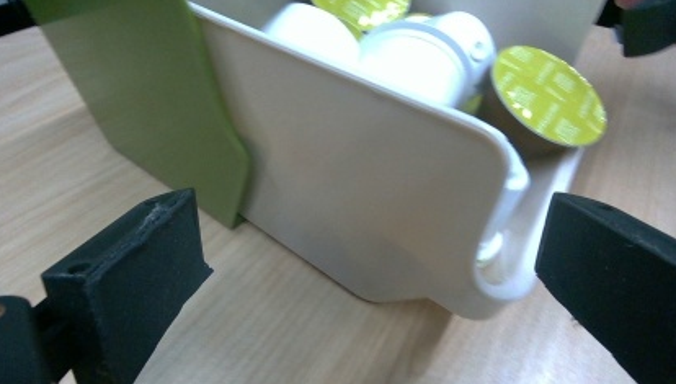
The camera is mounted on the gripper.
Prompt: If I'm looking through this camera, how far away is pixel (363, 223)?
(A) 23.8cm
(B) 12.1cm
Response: B

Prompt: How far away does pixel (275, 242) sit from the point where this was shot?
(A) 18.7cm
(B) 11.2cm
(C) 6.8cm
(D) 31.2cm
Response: A

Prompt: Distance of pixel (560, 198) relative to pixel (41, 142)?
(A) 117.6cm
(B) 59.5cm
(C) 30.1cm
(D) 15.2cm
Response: C

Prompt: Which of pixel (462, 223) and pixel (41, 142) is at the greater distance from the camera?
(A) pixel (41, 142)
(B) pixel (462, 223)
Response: A

